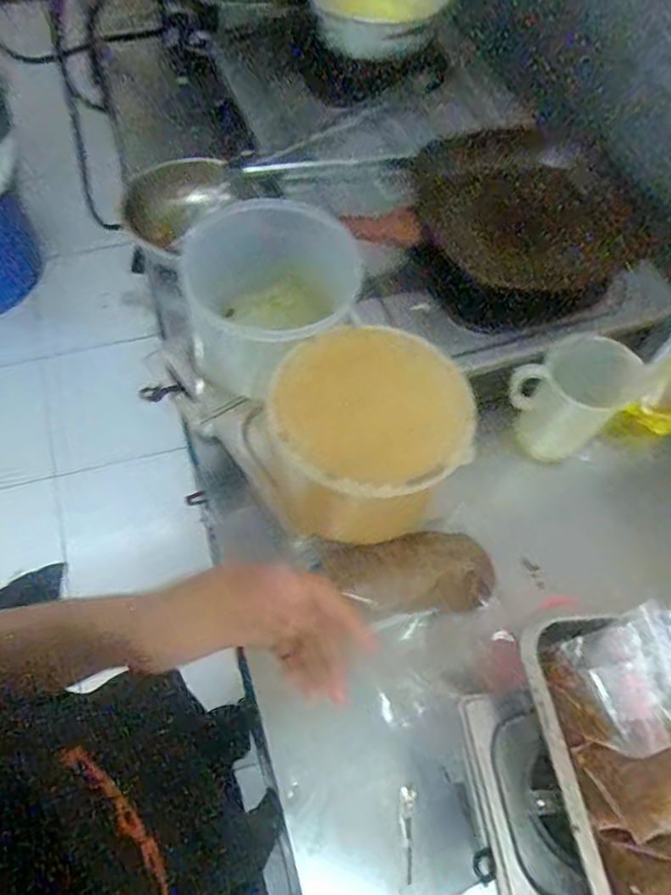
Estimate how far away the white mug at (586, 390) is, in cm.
71.4
